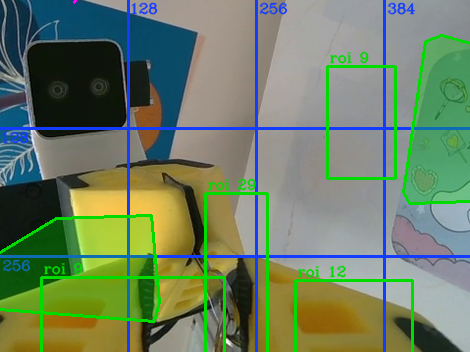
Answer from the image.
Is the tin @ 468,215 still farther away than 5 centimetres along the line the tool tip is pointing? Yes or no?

yes

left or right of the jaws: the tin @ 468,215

right

